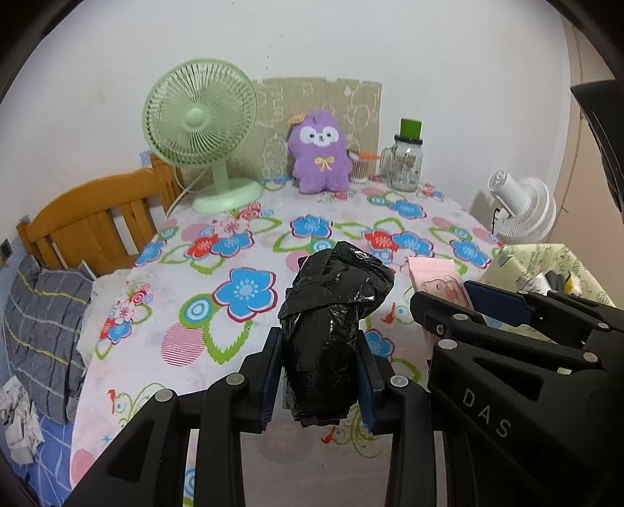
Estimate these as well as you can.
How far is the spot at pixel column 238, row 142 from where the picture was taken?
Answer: The camera is 386 millimetres from the spot at pixel column 238, row 142.
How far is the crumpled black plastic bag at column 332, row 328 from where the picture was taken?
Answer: The camera is 98 millimetres from the crumpled black plastic bag at column 332, row 328.
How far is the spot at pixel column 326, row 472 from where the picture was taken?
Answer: The camera is 140 millimetres from the spot at pixel column 326, row 472.
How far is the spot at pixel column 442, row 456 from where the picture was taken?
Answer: The camera is 138 millimetres from the spot at pixel column 442, row 456.
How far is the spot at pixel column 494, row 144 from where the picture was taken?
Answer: The camera is 603 millimetres from the spot at pixel column 494, row 144.
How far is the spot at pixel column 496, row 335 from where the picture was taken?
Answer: The camera is 64 millimetres from the spot at pixel column 496, row 335.
